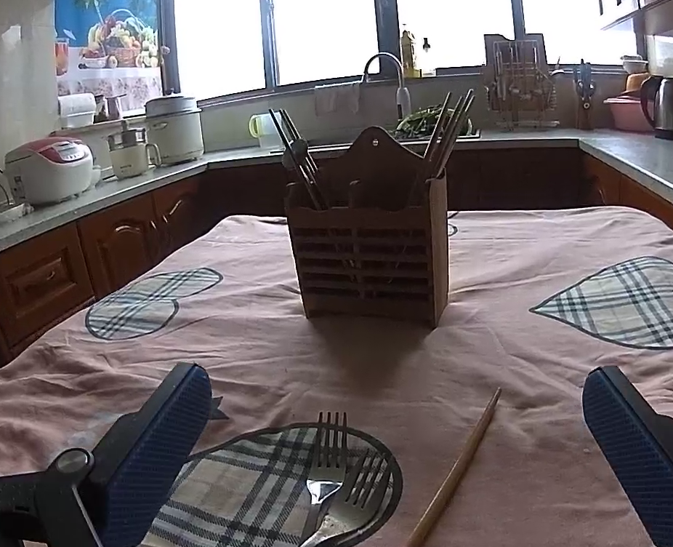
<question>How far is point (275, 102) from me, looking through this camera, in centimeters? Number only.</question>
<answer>216.8</answer>
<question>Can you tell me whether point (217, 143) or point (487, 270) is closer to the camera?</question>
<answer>point (487, 270)</answer>
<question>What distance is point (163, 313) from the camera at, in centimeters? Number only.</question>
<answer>50.4</answer>
